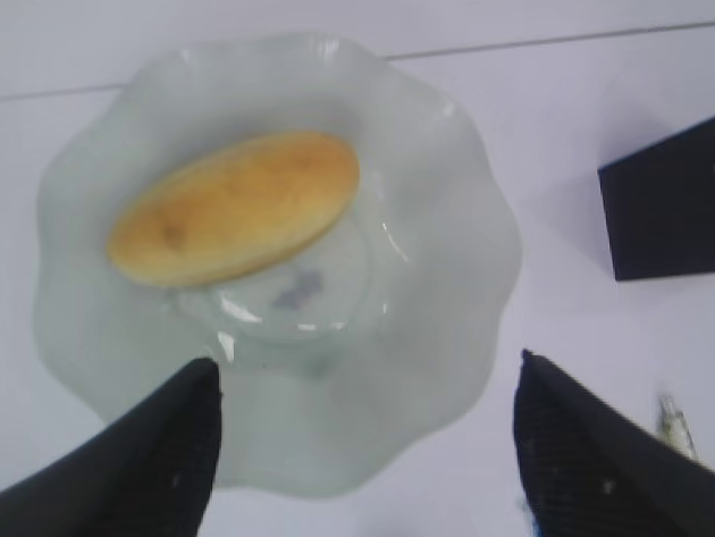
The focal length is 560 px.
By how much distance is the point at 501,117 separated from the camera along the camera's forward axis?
12.92 inches

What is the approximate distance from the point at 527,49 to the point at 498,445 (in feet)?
0.76

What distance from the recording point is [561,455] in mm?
97

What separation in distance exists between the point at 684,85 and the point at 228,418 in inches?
13.08

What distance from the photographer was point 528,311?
0.32 meters

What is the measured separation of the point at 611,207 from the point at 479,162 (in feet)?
0.35

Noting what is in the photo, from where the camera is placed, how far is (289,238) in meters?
0.25

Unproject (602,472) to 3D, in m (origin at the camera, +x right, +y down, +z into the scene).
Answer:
(0.036, 0.030, 0.083)

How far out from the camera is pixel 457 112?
0.890 ft

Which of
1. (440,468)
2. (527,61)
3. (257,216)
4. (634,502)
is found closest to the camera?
(634,502)

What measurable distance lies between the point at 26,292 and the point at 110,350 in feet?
0.23

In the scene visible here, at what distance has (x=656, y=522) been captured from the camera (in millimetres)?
68

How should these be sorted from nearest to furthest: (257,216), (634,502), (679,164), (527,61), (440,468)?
1. (634,502)
2. (257,216)
3. (679,164)
4. (440,468)
5. (527,61)

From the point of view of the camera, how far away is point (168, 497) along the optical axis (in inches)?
3.66

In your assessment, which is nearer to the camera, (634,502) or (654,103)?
(634,502)

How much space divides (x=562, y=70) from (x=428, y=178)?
0.12 meters

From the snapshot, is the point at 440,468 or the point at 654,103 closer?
the point at 440,468

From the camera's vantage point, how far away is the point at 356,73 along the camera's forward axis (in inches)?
10.73

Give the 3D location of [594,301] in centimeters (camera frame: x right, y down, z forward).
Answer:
(13.8, 1.9, 32.8)

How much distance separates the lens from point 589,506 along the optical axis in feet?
0.29

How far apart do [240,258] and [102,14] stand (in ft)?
0.56

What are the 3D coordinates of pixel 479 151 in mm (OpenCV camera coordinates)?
(59, -56, 267)
